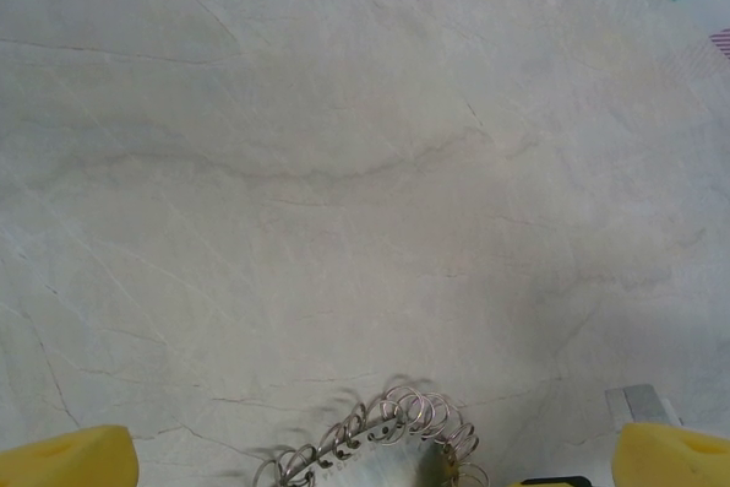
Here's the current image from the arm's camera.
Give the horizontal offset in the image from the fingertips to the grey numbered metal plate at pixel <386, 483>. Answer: 0.8 cm right.
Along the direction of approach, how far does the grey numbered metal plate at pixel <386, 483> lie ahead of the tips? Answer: Approximately 11.3 cm.
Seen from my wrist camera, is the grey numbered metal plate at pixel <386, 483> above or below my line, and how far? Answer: 14.5 cm down.
